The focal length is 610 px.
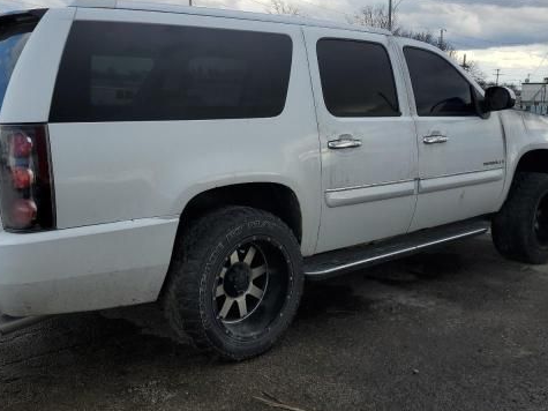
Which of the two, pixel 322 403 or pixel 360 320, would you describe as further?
pixel 360 320

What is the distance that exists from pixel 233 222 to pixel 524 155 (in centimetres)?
350

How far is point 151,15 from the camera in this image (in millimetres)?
3128

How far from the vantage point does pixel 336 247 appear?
4084 mm

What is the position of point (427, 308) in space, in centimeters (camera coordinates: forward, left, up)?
(451, -111, -75)

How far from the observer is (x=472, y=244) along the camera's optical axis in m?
6.55

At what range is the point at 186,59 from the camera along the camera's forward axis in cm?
322

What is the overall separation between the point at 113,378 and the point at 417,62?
3.08 metres

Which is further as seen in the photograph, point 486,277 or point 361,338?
point 486,277

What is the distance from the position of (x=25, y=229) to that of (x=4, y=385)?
1022 millimetres

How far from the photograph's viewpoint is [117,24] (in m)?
2.99

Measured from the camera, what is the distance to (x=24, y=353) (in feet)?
11.8

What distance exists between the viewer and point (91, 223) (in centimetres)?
284

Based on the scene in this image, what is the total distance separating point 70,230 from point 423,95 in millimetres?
2895

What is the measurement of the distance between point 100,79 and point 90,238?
769 millimetres

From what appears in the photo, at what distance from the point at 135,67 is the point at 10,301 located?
127cm

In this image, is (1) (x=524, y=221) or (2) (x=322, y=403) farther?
(1) (x=524, y=221)

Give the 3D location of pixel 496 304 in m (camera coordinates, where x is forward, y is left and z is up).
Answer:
(4.68, -1.66, -0.73)

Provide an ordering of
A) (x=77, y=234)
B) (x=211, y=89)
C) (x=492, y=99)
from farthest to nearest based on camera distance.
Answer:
(x=492, y=99), (x=211, y=89), (x=77, y=234)

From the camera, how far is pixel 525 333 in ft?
13.5

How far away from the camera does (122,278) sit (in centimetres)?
300

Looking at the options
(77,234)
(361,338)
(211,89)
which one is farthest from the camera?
(361,338)

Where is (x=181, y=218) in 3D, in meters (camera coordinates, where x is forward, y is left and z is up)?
(3.40, 0.52, -0.07)
